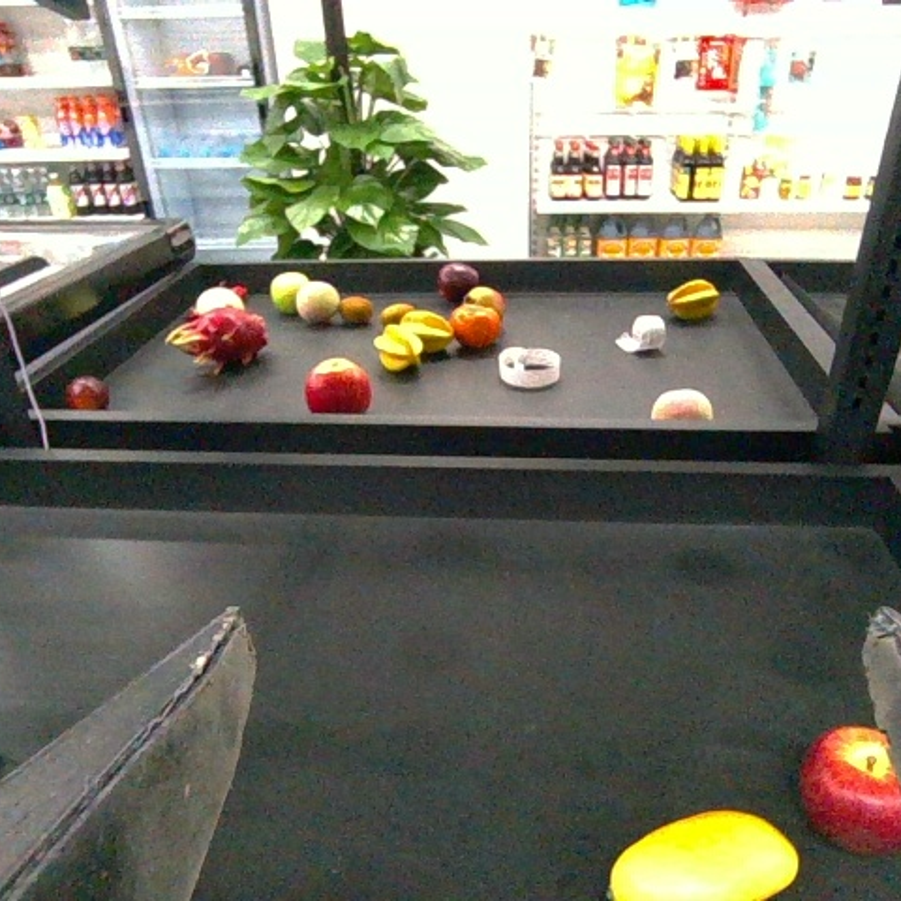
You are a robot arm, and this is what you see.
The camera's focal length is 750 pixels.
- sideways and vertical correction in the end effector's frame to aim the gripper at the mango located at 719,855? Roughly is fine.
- Right by 139 mm; down by 374 mm.
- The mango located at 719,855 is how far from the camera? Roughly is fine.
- ~461 mm.
